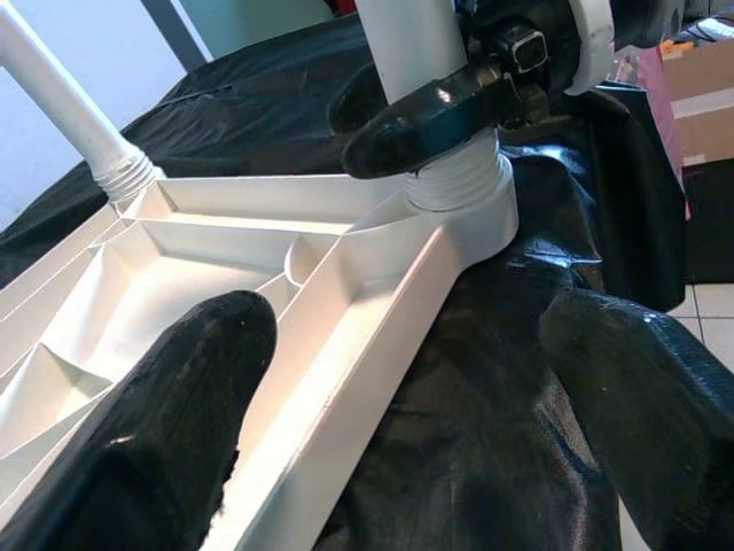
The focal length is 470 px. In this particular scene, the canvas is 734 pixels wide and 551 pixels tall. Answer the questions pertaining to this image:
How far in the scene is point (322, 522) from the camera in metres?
0.162

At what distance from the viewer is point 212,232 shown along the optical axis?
1.001 feet

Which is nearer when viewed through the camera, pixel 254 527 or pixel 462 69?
pixel 254 527

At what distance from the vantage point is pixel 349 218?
28.9cm

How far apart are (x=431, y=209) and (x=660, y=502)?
0.549 ft

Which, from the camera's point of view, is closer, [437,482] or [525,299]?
[437,482]

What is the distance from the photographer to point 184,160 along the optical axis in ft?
1.601

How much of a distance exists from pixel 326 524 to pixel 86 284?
25.9 cm

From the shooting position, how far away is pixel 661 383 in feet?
0.214

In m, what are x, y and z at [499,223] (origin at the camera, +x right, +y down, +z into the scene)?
(0.062, -0.025, 0.225)

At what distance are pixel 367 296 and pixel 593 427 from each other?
0.507ft

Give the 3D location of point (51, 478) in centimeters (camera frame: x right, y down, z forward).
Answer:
(-3.9, 2.4, 5.4)

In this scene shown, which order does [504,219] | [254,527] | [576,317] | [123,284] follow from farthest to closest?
[123,284]
[504,219]
[254,527]
[576,317]

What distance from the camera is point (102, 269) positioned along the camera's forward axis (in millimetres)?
333

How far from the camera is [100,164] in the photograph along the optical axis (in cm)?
36.0

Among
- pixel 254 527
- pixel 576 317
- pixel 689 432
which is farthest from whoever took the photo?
pixel 254 527

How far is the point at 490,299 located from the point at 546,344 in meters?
0.113

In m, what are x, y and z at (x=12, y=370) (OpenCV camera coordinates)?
(-0.230, 0.061, 0.289)

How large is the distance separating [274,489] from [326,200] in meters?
0.187

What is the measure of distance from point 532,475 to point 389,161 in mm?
125

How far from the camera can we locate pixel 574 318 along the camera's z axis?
88 millimetres

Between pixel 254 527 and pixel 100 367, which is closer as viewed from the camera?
pixel 254 527

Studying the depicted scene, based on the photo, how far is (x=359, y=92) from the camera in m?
0.240
